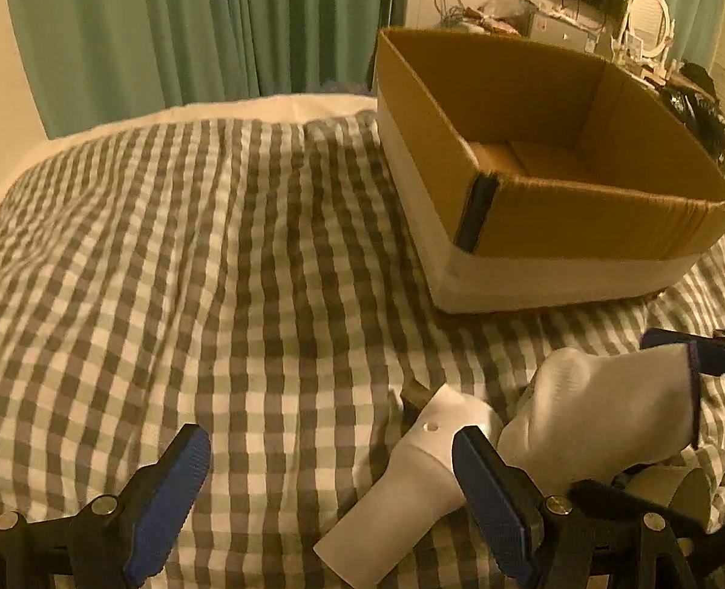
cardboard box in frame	YES
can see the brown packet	NO
